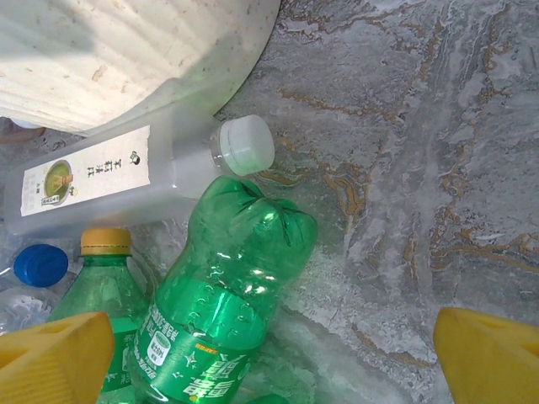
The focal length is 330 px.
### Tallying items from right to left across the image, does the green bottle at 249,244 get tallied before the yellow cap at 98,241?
Yes

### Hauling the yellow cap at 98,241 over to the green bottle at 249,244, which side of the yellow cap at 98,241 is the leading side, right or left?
Right

